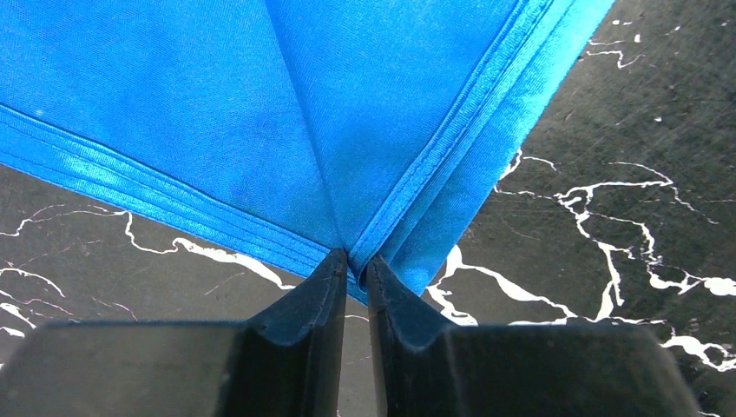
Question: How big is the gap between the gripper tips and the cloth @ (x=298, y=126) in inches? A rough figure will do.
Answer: Roughly 2 in.

